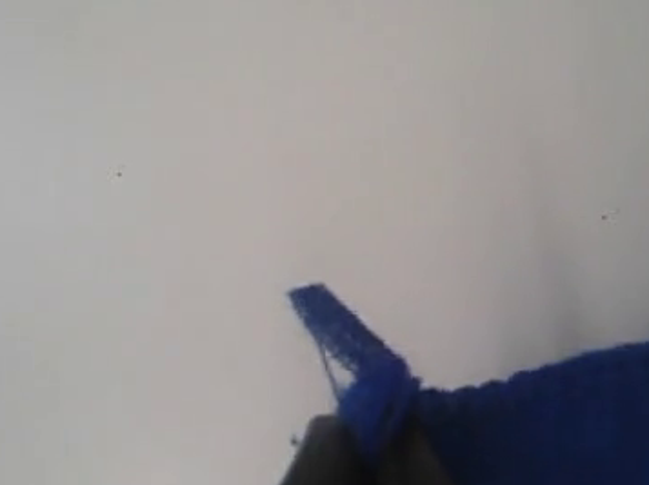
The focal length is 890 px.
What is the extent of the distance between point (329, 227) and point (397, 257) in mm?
20

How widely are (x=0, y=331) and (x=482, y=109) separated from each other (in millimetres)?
139

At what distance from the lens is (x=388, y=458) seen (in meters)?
0.101

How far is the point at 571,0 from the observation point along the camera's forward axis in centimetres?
24.5

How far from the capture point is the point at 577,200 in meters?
0.224

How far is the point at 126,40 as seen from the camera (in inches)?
10.42

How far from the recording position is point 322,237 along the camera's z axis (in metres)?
0.232

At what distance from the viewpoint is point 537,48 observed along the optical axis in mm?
242

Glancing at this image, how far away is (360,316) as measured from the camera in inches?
8.72

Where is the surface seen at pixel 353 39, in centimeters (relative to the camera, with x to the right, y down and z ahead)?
(0.8, -5.7, 25.2)

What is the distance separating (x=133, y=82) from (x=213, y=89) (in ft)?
0.079

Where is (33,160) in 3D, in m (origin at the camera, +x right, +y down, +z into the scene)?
(-0.082, -0.023, 0.255)

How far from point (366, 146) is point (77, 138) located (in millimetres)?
82

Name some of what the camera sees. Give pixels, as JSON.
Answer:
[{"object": "small blue strip", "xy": [340, 329]}]

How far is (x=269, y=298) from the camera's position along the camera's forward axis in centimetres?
22.8
